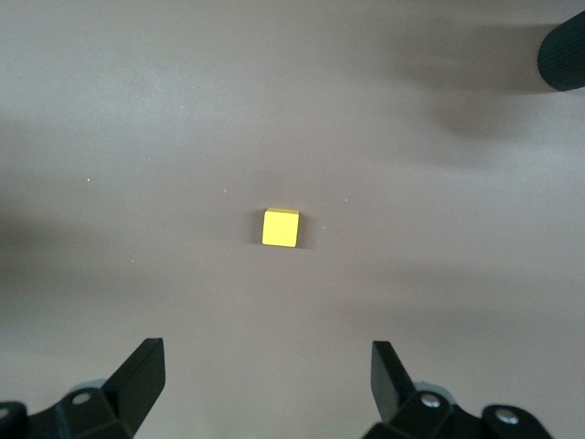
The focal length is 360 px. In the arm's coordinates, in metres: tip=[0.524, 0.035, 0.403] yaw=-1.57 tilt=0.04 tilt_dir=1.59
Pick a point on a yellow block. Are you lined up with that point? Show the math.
Yellow block: at (281, 221)
Spot straight below the gripper: (293, 233)
Gap right in the picture ≈ -0.018 m
Gap up in the picture ≈ 0.017 m
Picture right, in the arm's axes = (cos(yaw), sin(yaw)) = (cos(-1.57), sin(-1.57)) = (0.001, -1.000)
Picture up, in the arm's axes = (-sin(yaw), cos(yaw)) = (1.000, 0.001)
Move = gap right × picture right + gap up × picture up = -0.018 × (0.001, -1.000) + 0.017 × (1.000, 0.001) = (0.017, 0.018) m
Goal = tip + move = (0.524, 0.035) + (0.017, 0.018) = (0.541, 0.053) m
Distance to move = √(0.017² + 0.018²) = 0.025 m
Lined up (within 0.02 m)? 0.025 ≥ 0.02, so no
